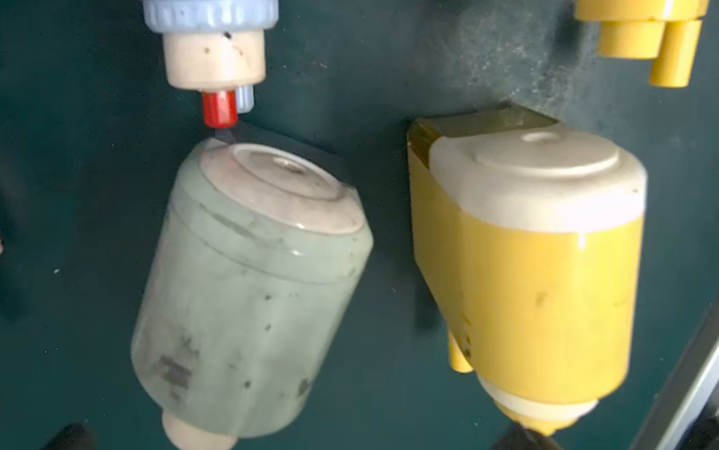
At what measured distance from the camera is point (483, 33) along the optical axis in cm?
18.7

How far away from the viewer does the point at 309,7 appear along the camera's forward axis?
175 mm

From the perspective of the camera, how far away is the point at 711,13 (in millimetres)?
198

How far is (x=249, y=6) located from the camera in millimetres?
106

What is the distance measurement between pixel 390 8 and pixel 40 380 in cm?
21.3

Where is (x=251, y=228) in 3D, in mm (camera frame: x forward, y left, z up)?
(110, 25, 0)

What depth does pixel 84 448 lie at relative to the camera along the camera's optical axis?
0.085 meters

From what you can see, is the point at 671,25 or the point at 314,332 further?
the point at 671,25

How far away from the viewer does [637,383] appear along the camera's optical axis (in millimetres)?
258

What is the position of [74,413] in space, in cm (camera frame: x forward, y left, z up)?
(22.1, 13.3, -8.1)

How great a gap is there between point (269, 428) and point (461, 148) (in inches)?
3.58

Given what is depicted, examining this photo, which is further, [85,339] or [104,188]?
[85,339]

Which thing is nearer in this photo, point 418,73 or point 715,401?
point 418,73

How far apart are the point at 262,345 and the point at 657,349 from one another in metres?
0.209

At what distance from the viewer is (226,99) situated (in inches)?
4.81

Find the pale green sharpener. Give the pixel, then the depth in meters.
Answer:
(253, 285), 0.113 meters

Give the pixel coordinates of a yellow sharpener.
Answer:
(532, 285)

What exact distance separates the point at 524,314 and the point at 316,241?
5.8 cm

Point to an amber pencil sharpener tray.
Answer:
[480,126]

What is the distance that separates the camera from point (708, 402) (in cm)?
26.6
